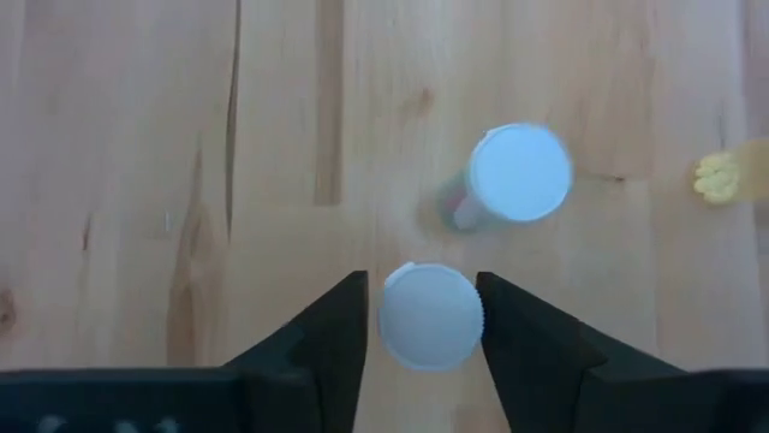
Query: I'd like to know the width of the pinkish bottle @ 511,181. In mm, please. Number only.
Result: 27
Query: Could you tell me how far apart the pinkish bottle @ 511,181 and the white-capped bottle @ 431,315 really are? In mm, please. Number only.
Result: 39
